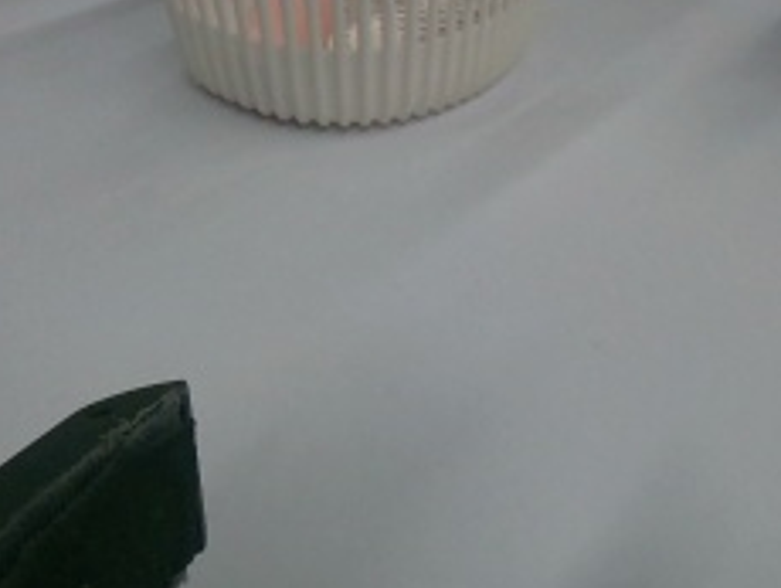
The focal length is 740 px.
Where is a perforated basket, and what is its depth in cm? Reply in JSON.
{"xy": [334, 39], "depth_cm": 23.4}
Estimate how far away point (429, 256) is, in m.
0.229
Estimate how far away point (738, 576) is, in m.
0.168
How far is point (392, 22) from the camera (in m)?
0.234
